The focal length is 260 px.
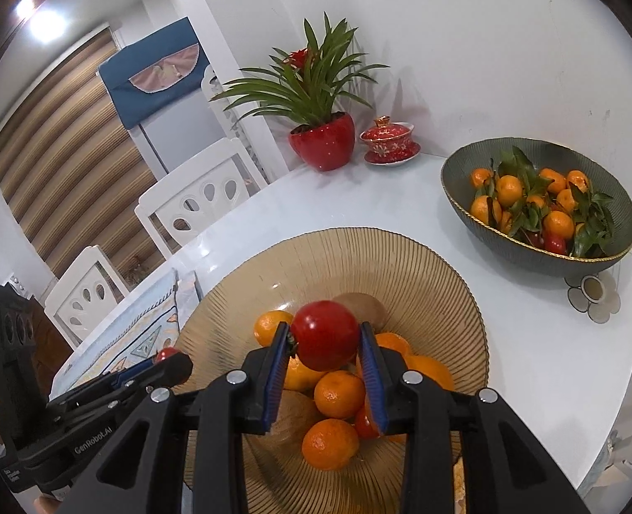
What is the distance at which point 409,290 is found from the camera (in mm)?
213

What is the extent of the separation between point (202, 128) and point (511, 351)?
1224 mm

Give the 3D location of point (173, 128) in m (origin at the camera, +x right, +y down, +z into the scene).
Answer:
(-0.619, -0.562, 0.889)

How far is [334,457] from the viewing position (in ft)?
0.432

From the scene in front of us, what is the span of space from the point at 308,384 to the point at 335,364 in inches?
3.89

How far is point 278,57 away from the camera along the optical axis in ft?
1.690

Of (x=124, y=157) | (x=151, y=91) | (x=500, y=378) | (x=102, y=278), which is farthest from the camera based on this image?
(x=124, y=157)

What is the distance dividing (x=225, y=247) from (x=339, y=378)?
38.5 cm

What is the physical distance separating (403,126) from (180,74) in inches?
38.37

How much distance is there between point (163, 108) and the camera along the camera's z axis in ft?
2.696

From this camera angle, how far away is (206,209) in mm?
678

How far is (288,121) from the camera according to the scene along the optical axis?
2.021 feet

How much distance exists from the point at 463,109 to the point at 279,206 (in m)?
0.415

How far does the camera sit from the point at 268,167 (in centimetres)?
77.5

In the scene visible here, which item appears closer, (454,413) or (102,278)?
(454,413)

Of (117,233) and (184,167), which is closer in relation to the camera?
(184,167)

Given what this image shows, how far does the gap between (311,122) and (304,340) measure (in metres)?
0.525

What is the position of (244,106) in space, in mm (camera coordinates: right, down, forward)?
(-208, -436, 633)

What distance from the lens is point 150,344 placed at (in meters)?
0.329

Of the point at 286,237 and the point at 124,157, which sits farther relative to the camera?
the point at 124,157

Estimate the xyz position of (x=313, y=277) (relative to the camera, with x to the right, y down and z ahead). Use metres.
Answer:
(-0.003, 0.021, 0.273)

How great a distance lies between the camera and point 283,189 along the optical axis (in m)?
0.600

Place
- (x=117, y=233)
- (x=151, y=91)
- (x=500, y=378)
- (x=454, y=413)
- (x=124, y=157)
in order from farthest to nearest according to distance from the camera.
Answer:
(x=117, y=233)
(x=124, y=157)
(x=151, y=91)
(x=500, y=378)
(x=454, y=413)
